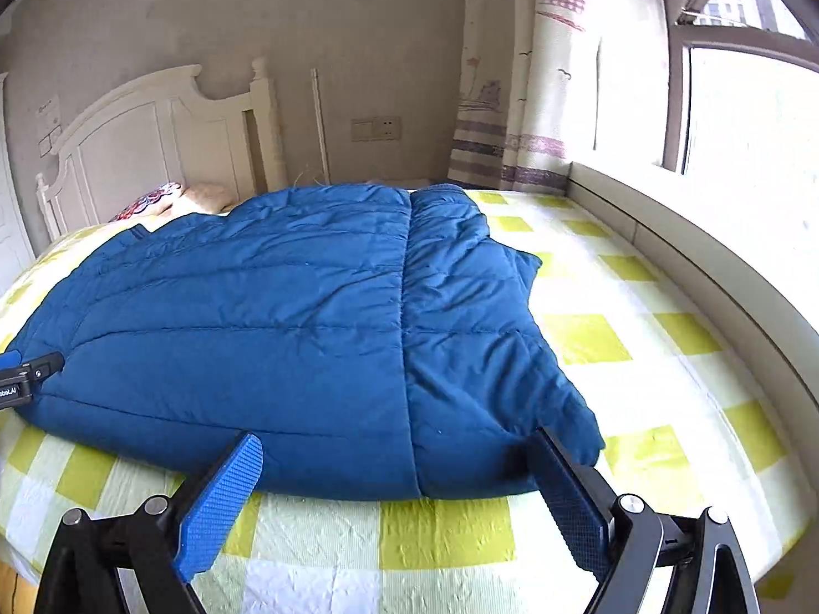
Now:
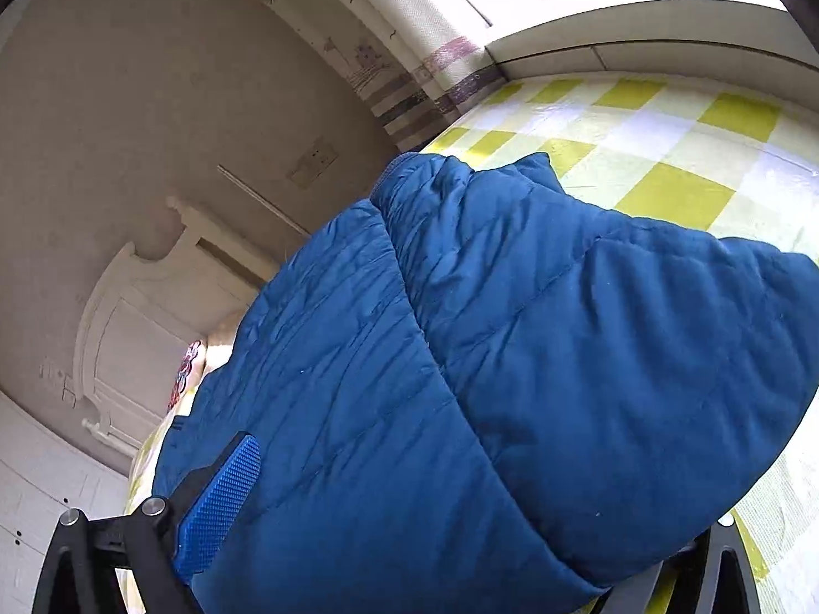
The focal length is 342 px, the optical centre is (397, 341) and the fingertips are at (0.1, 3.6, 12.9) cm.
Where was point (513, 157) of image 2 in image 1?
[519, 246]
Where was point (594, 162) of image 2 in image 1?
[565, 285]
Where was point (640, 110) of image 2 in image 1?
[624, 281]
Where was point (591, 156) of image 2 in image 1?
[567, 280]
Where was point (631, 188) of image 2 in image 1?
[573, 315]
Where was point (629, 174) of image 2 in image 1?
[579, 307]
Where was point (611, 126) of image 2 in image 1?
[597, 276]
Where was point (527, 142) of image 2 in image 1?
[535, 243]
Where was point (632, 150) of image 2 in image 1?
[594, 297]
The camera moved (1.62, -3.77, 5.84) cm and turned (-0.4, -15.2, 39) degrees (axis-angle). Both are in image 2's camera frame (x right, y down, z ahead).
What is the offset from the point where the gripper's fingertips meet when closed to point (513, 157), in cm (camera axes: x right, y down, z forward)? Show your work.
In image 1: (519, 246)
Lens distortion: too large to triangulate
Depth ~ 23.7 cm
Right of the camera ~ 9.4 cm
Down from the camera ~ -14.9 cm
From the fingertips = (right, down, depth) - fingertips = (9.4, -14.9, 23.7) - (0.1, 3.6, 12.9) = (9.3, -18.5, 10.8) cm
Between the fingers? no
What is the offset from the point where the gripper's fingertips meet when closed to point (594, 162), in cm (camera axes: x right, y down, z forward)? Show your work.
In image 1: (565, 285)
Lens distortion: too large to triangulate
Depth ~ 16.6 cm
Right of the camera ~ 12.3 cm
Down from the camera ~ -11.2 cm
From the fingertips = (right, down, depth) - fingertips = (12.3, -11.2, 16.6) - (0.1, 3.6, 12.9) = (12.2, -14.8, 3.7) cm
Between the fingers? no
